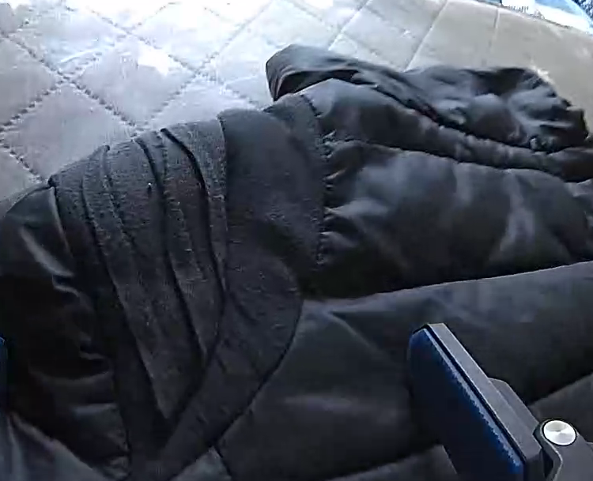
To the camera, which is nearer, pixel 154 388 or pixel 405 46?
pixel 154 388

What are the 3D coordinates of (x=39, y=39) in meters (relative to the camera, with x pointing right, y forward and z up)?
(-0.173, 0.274, 0.137)

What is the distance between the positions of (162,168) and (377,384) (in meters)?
0.082

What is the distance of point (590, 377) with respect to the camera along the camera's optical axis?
153mm

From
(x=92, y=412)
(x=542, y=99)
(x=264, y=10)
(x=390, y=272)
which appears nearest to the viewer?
(x=92, y=412)

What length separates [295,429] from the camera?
0.115m

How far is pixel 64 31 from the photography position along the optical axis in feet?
0.931

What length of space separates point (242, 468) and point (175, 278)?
0.051 meters

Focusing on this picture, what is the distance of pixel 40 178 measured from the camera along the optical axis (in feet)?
0.757

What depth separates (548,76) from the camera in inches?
18.62

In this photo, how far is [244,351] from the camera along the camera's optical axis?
118mm

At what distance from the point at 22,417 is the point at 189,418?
46 mm

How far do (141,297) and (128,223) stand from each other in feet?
0.064

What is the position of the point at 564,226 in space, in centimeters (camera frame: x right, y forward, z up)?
(12.0, 19.0, 0.3)

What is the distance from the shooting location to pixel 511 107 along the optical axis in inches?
9.77

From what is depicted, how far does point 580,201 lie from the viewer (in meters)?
0.207

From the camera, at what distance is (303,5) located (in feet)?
1.256

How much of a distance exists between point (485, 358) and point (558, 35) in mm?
604

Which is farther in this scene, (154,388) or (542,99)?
(542,99)

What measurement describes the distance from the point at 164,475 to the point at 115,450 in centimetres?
1.4

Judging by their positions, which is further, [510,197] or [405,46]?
[405,46]

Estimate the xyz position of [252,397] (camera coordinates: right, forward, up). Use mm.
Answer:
(-10, 115, -39)

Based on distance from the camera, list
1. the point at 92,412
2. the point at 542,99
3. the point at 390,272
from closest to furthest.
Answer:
the point at 92,412
the point at 390,272
the point at 542,99
